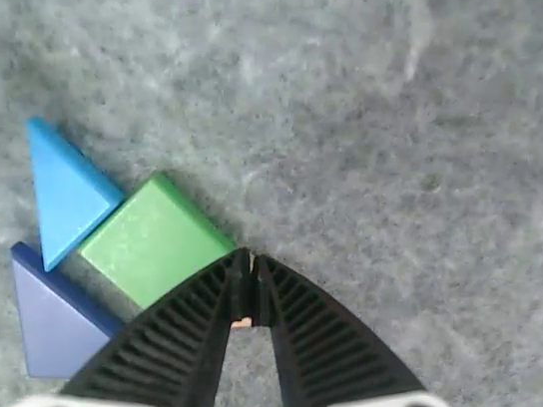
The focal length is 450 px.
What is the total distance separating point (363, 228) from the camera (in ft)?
0.488

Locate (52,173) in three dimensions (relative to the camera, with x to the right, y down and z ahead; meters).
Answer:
(-0.065, -0.009, 0.136)

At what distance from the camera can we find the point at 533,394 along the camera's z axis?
0.167 metres

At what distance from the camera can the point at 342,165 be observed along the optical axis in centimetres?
14.2

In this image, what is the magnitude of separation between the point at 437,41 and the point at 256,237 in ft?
0.271

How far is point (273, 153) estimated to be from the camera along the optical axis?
0.464ft

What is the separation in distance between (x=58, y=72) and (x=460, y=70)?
0.393 feet

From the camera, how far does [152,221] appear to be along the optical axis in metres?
0.141

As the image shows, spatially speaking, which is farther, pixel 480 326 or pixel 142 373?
pixel 480 326

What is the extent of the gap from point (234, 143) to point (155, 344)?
0.229ft

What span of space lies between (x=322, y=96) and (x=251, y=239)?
0.052 meters

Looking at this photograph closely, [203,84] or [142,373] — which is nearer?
[142,373]

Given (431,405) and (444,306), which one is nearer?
(431,405)

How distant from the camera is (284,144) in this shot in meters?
0.141

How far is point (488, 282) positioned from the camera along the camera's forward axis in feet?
0.505

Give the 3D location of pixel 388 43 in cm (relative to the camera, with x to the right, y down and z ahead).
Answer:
(3.4, -4.7, 13.1)

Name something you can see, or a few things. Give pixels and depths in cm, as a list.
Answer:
- light blue triangle (69,195): 13.8 cm
- dark blue triangle (52,323): 15.3 cm
- green square (153,239): 14.3 cm

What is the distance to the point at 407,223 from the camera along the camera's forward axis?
14.8 centimetres
